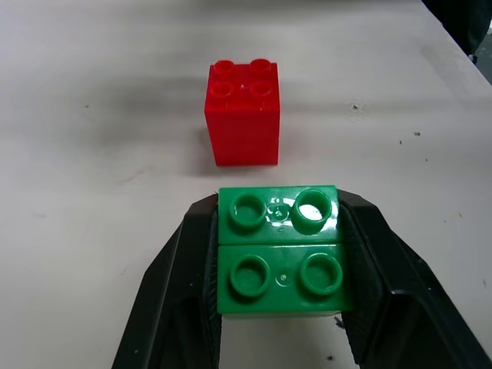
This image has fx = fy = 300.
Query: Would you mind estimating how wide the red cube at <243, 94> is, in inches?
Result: 1.2 in.
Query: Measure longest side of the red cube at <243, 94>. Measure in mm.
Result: 45 mm.
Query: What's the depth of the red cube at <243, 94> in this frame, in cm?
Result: 12.4 cm.
